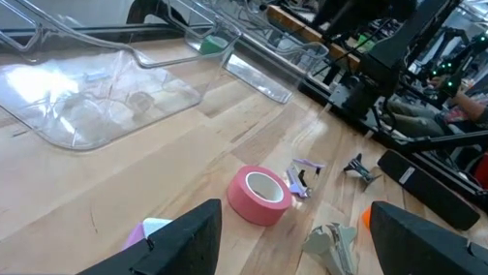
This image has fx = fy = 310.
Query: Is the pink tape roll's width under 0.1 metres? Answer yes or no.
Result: Yes.
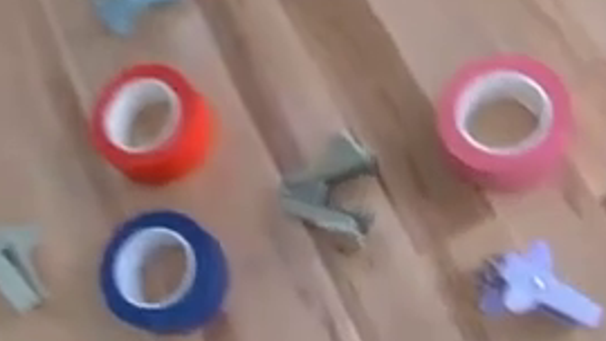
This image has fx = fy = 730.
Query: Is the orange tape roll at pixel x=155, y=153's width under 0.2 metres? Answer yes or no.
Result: Yes.
